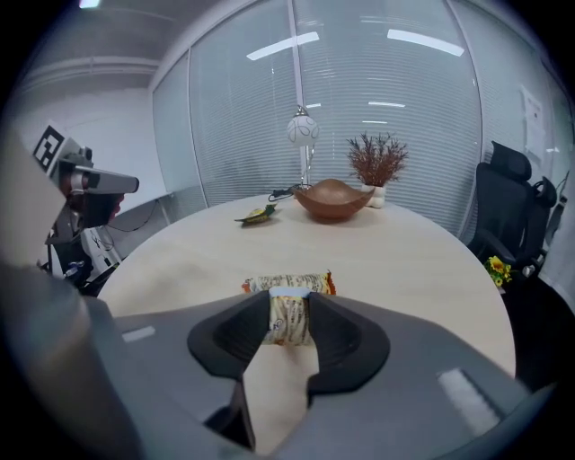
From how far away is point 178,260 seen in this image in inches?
10.33

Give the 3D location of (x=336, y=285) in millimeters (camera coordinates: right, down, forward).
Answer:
(70, 86, 184)

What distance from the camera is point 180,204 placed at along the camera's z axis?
1586mm

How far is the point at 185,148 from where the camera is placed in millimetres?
1111

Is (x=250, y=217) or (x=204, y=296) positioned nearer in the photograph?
(x=204, y=296)

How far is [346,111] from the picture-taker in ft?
1.819

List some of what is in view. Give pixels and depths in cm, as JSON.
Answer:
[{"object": "packet", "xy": [289, 314], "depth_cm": 9.9}]

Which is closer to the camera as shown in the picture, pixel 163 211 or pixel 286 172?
pixel 286 172

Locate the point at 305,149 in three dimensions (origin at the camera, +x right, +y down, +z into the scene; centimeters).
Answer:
(9.9, -45.2, 72.6)

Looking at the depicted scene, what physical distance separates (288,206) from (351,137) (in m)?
0.521

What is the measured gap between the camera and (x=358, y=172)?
1.553 ft

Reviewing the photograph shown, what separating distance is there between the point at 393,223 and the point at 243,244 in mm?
415

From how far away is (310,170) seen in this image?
778 mm

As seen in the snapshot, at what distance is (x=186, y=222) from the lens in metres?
0.486

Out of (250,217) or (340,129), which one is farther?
(340,129)

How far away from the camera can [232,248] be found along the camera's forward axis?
0.295m

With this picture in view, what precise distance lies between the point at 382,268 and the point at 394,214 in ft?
0.977

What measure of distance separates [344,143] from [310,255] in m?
0.686
